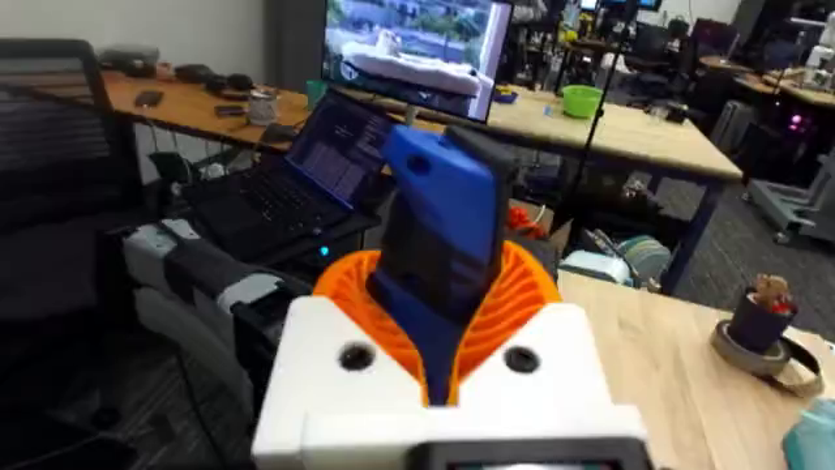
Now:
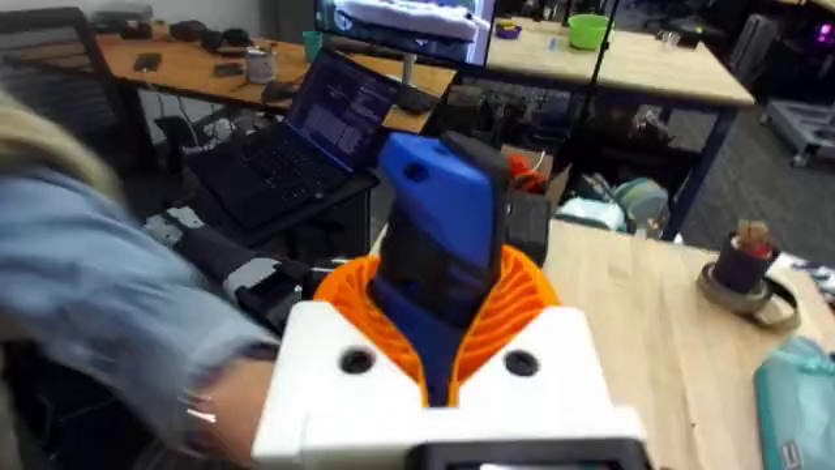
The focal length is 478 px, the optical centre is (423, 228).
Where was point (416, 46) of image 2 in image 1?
[419, 99]
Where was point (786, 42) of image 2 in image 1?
[762, 127]
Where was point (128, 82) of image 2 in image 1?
[127, 116]
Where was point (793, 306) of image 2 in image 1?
[815, 370]
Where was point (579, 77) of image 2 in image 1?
[574, 141]
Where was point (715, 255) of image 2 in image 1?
[727, 313]
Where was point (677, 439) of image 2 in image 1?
out of view
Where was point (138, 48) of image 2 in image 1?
[142, 86]
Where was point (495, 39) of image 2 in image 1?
[494, 102]
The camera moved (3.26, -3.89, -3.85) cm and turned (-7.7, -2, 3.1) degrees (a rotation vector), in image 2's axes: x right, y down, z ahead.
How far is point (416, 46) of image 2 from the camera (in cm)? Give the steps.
Match in image 1: (419, 99)
Lens distortion: small
Corrected for the turn = (419, 99) rotated by (7.7, 2, -3.1) degrees = (427, 27)
Parallax in y = 27 − 46 = -19 px
Pixels from centre = 27 − 228 = -201 px
Depth = (focal length × move down − pixels from centre × move ahead) / parallax = (478 × (-3.89) − (-201) × (-3.85)) / (-19) = (-1859.42 − 773.85) / (-19) = -2633.27 / (-19) = 138.6 cm
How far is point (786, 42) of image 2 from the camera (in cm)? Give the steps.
Match in image 1: (762, 127)
Lens distortion: small
Corrected for the turn = (762, 127) rotated by (7.7, 2, -3.1) degrees = (795, 33)
Parallax in x = 795 − 786 = 9 px, too small to triangulate
Estimated depth ≈ 322.1 cm
